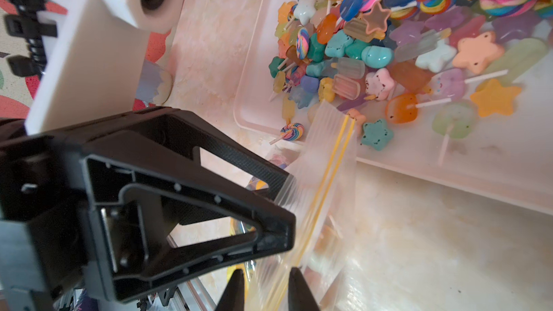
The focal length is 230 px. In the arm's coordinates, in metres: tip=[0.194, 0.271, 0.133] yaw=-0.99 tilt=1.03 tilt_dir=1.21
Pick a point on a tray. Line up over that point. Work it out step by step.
Tray: pixel (520, 162)
Spot straight below the gripper: (374, 259)
Error right in the picture ≈ 0.090 m
Error up in the picture ≈ 0.055 m
Picture right, in the arm's axes = (cos(yaw), sin(yaw)) = (cos(-0.99), sin(-0.99)) = (0.549, -0.836)
Picture up, in the arm's axes = (-sin(yaw), cos(yaw)) = (0.836, 0.549)
Move = error right × picture right + error up × picture up = 0.090 × (0.549, -0.836) + 0.055 × (0.836, 0.549) = (0.095, -0.045) m
Goal = tip + move = (0.194, 0.271) + (0.095, -0.045) = (0.289, 0.226) m
Distance to move = √(0.095² + (-0.045)²) = 0.105 m
Lined up before the move (within 0.02 m)? 0.105 ≥ 0.02, so no
